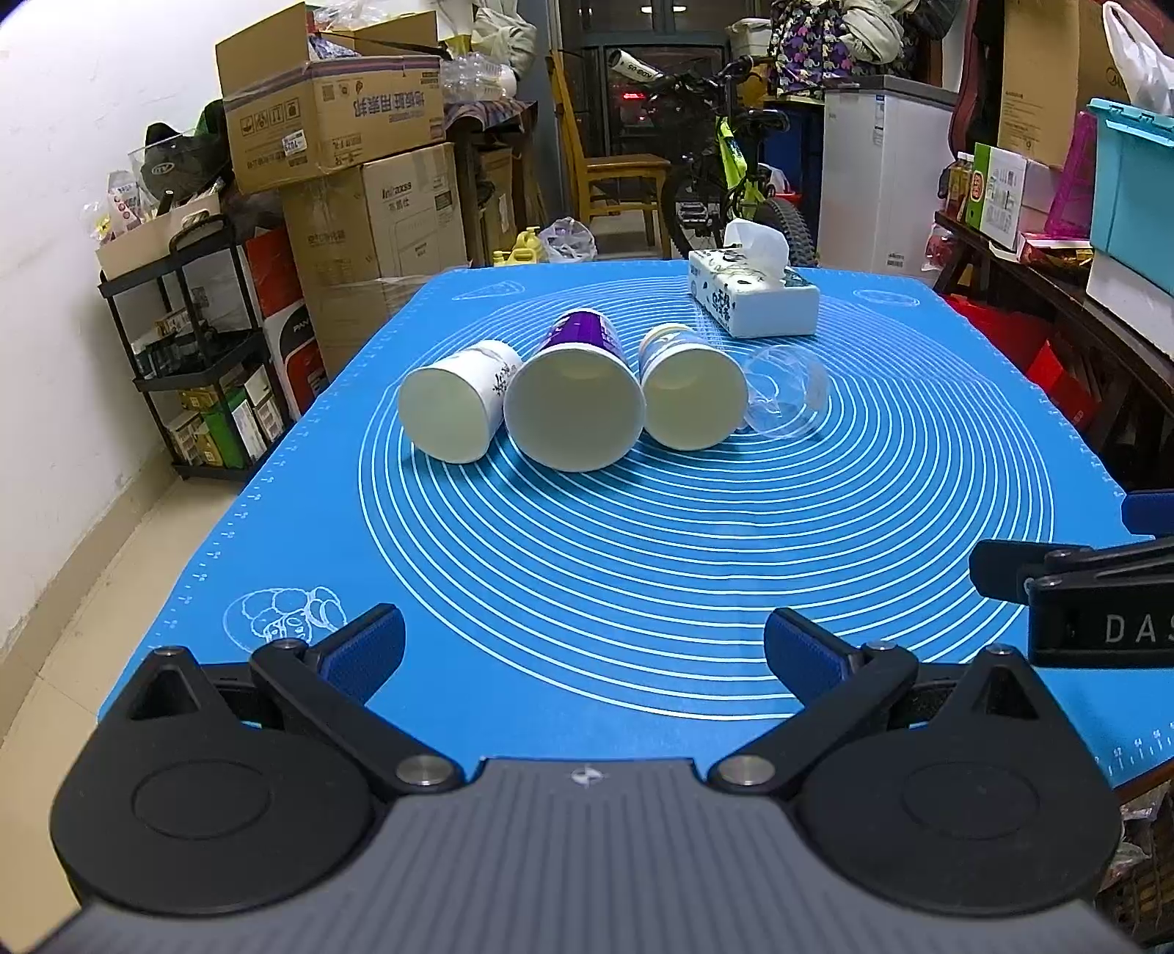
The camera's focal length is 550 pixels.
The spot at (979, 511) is 0mm above the work surface.
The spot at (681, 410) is 29mm above the work surface.
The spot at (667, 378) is 50mm above the work surface.
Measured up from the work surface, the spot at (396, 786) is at 142mm.
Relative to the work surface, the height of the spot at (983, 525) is 0mm.
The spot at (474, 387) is 53mm above the work surface.
